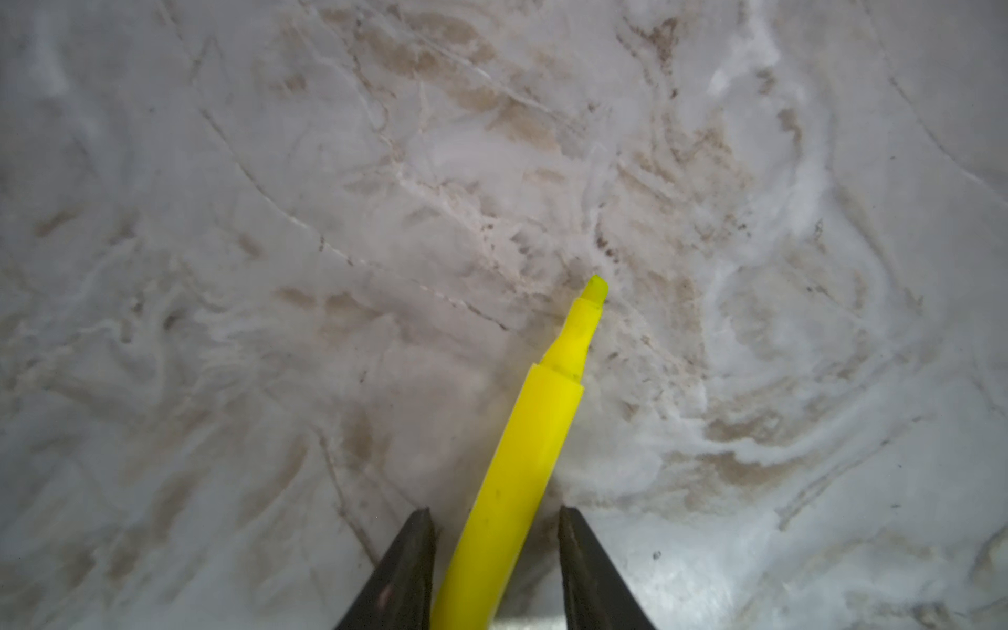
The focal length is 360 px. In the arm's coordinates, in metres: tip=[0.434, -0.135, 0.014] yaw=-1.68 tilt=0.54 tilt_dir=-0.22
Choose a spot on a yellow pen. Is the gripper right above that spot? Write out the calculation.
Yellow pen: pixel (523, 462)
Going straight down, the gripper lands at: (495, 536)
Gap right in the image ≈ 0.007 m
Gap up in the image ≈ 0.020 m
Image right, in the arm's axes = (cos(yaw), sin(yaw)) = (cos(-1.68), sin(-1.68)) = (-0.109, -0.994)
Image up, in the arm's axes = (-sin(yaw), cos(yaw)) = (0.994, -0.109)
Move = gap right × image right + gap up × image up = 0.007 × (-0.109, -0.994) + 0.020 × (0.994, -0.109) = (0.019, -0.009) m
Goal = tip + move = (0.434, -0.135) + (0.019, -0.009) = (0.453, -0.144) m
Distance to move = √(0.019² + (-0.009)²) = 0.021 m
Lined up (within 0.02 m)? 0.021 ≥ 0.02, so no
